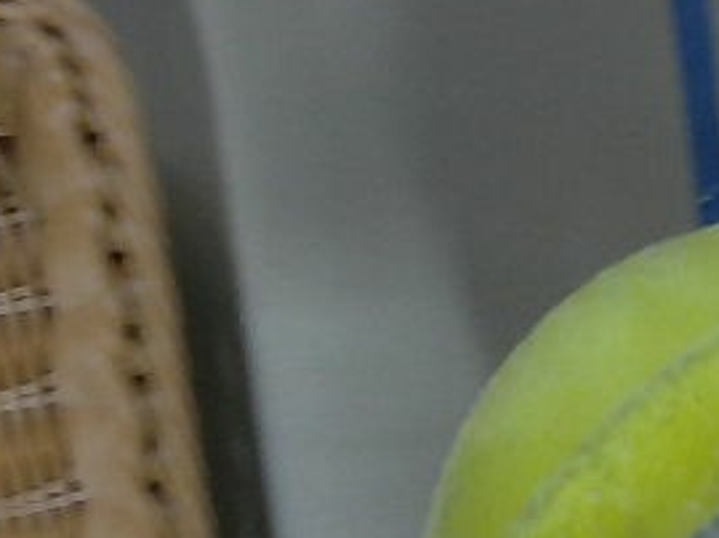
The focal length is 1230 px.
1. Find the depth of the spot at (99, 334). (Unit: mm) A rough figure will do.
280 mm
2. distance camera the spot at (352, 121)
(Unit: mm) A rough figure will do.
314 mm
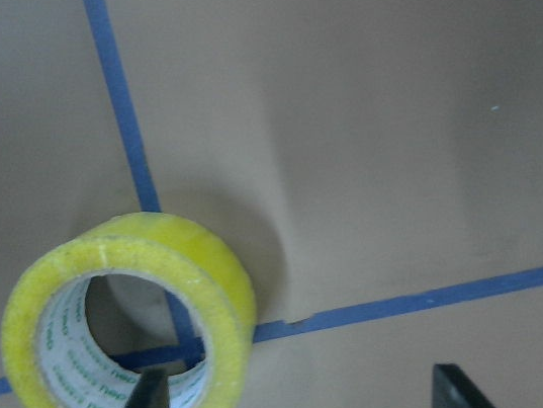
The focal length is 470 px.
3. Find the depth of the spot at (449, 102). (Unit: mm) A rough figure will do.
224 mm
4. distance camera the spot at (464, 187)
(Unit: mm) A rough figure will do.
232 mm
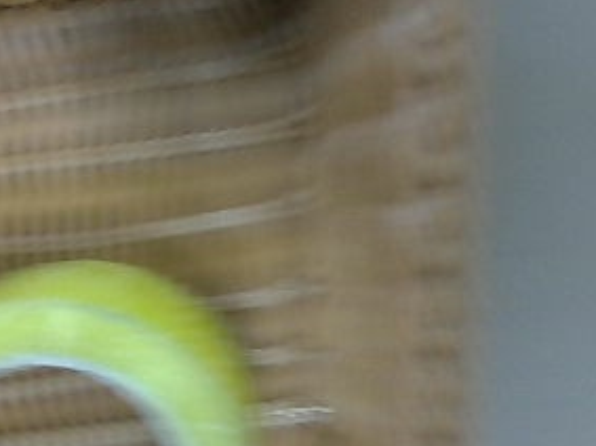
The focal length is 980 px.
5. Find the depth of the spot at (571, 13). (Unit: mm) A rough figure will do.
314 mm
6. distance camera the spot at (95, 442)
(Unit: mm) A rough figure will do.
320 mm
